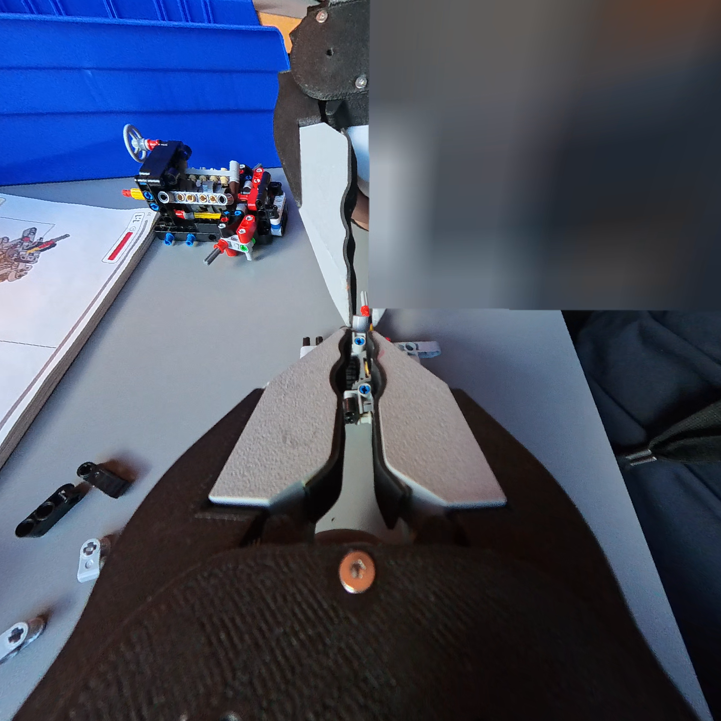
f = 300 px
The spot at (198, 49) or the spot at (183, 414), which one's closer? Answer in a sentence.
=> Depth-wise, of the spot at (183, 414) and the spot at (198, 49), the nearer is the spot at (183, 414).
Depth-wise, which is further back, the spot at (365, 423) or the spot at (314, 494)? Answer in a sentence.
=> Comparing how far the spot at (365, 423) and the spot at (314, 494) are from the camera, the farther is the spot at (365, 423).
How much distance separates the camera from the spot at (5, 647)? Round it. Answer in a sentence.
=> The spot at (5, 647) is at a depth of 0.11 meters.
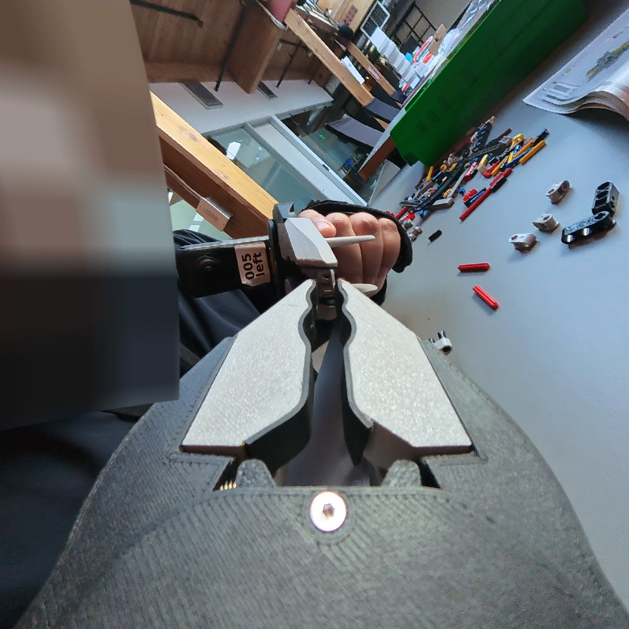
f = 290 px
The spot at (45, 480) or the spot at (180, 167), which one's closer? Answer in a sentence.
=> Depth-wise, of the spot at (180, 167) and the spot at (45, 480), the nearer is the spot at (45, 480).
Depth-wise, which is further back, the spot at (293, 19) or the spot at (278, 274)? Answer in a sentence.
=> Comparing how far the spot at (293, 19) and the spot at (278, 274) are from the camera, the farther is the spot at (293, 19).
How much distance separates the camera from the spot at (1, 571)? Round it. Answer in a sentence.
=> The spot at (1, 571) is at a depth of 0.19 meters.
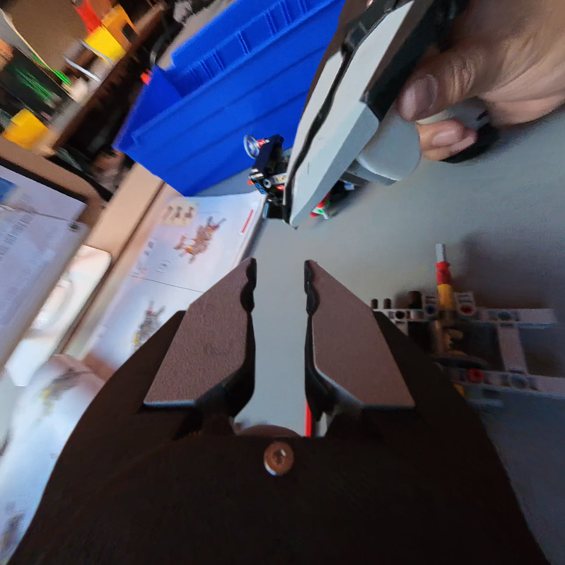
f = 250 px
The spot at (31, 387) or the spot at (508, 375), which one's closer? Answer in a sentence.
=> Depth-wise, of the spot at (508, 375) and the spot at (31, 387), the nearer is the spot at (508, 375).
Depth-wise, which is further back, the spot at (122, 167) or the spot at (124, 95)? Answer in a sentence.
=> Comparing how far the spot at (122, 167) and the spot at (124, 95) are from the camera, the farther is the spot at (122, 167).
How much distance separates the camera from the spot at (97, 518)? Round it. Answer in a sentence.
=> The spot at (97, 518) is at a depth of 0.04 meters.
